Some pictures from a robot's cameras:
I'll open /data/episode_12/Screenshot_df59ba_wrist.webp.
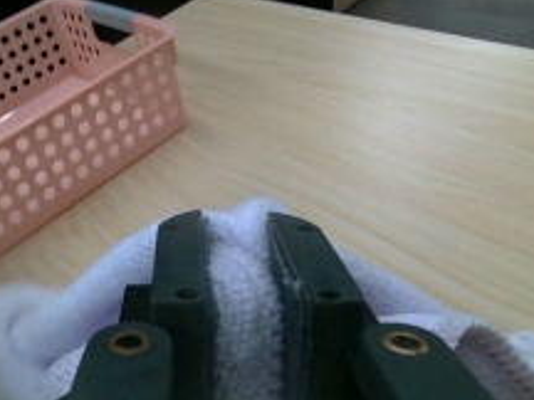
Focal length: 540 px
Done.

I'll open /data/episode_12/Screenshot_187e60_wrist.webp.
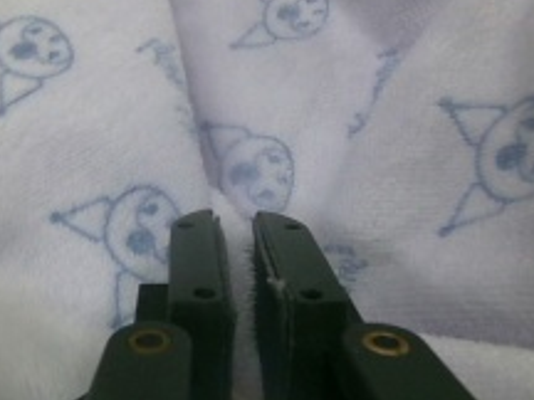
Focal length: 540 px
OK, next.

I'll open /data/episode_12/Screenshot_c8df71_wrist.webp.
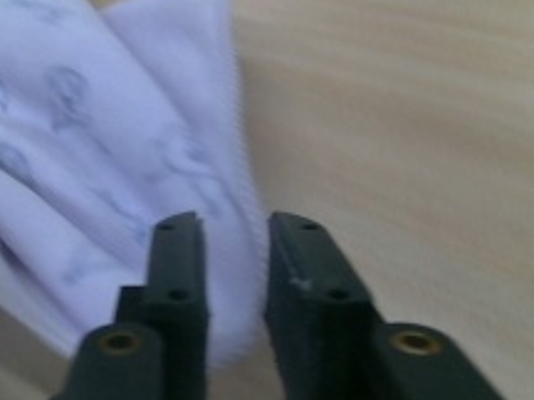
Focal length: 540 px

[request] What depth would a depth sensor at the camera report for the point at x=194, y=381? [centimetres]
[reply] ~7.4 centimeters
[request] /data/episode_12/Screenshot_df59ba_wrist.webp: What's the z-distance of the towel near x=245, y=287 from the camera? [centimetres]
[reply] ~8.4 centimeters
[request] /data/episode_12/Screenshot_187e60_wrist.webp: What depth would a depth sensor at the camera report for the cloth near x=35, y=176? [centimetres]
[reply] ~10.9 centimeters
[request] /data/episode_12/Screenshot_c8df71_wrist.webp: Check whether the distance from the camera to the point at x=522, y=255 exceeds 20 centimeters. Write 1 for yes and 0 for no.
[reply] 0
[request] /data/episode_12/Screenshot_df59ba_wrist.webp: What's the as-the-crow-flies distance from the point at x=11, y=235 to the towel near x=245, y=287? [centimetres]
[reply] ~33.8 centimeters
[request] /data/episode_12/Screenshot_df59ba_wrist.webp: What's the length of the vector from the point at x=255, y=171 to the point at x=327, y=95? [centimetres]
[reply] ~10.5 centimeters
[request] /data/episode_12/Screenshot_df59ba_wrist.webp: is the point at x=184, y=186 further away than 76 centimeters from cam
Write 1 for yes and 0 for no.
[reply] 0
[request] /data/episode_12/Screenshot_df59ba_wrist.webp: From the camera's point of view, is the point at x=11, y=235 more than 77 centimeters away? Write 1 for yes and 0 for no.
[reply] 0
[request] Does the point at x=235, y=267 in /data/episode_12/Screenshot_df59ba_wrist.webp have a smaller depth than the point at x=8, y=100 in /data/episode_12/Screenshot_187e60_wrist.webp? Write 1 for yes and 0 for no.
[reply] 1
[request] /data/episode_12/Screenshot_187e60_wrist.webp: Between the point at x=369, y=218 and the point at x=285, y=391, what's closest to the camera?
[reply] The point at x=285, y=391
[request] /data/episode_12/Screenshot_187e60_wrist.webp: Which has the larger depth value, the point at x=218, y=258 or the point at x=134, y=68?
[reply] The point at x=134, y=68
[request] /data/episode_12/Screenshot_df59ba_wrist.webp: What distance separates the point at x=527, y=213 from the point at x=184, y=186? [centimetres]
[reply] ~22.0 centimeters
